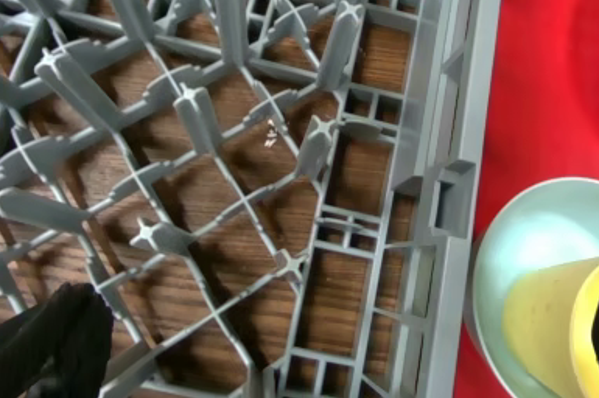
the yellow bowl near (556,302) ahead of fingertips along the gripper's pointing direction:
3.5 inches.
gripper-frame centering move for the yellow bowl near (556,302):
Right 3.4 inches, down 3.4 inches.
